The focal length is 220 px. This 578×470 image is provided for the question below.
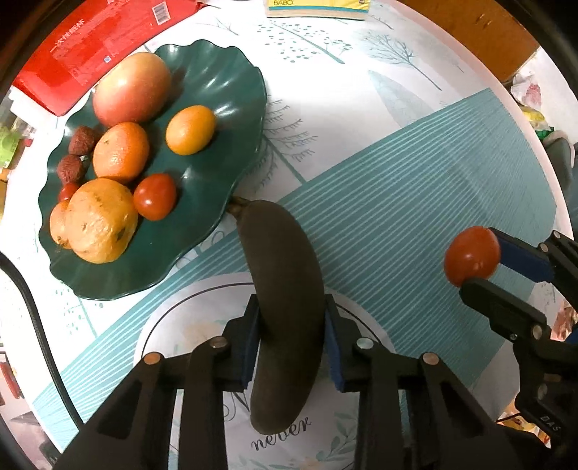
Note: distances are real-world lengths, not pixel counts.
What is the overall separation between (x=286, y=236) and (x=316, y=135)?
0.281 ft

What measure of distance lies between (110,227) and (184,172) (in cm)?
6.4

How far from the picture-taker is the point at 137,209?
0.403 ft

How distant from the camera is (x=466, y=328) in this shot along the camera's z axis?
12.9 centimetres

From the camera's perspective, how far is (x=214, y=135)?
142 millimetres

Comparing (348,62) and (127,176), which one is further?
(348,62)

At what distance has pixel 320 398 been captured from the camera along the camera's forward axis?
12.3 centimetres

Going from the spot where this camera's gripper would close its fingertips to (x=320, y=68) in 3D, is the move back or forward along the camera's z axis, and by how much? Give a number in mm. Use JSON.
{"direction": "forward", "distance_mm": 20}

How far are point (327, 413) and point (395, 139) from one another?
20.9 cm

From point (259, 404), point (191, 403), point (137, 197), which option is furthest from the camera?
point (137, 197)

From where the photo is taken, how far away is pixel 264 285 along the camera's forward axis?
0.325 feet

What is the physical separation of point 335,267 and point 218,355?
87 mm

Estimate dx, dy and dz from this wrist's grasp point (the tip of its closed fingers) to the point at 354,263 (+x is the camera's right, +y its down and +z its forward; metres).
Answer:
(0.042, -0.023, 0.003)

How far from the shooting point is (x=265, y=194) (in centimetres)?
13.7

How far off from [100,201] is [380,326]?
8.01 inches

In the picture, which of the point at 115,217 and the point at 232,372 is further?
the point at 115,217

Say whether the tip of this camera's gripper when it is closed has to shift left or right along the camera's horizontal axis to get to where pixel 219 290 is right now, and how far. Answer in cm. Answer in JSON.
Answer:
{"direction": "left", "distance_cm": 4.2}

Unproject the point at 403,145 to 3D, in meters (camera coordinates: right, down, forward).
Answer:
(0.090, -0.077, 0.143)

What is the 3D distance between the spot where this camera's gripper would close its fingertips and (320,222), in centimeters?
5.3

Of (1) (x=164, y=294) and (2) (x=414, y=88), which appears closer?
(1) (x=164, y=294)

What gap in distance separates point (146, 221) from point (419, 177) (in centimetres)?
20.1

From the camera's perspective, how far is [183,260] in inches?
5.19

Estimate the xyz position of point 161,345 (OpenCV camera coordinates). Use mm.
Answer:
(-87, 69, 125)

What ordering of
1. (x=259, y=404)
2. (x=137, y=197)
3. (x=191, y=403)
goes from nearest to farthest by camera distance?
(x=191, y=403)
(x=259, y=404)
(x=137, y=197)

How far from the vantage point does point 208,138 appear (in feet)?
0.434

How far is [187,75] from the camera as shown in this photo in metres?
0.148

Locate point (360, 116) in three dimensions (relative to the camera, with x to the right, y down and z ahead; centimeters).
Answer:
(5.7, -10.0, 14.5)
